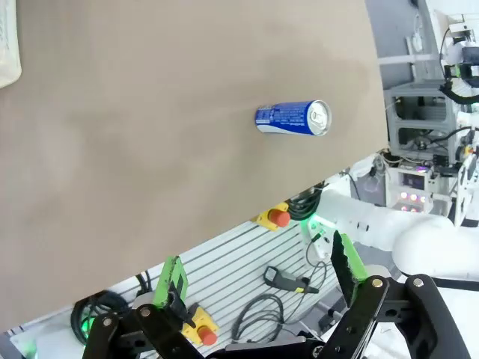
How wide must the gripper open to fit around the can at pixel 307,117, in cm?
roughly 4.6 cm

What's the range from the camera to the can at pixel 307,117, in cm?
Roughly 36.0 cm from the viewpoint.

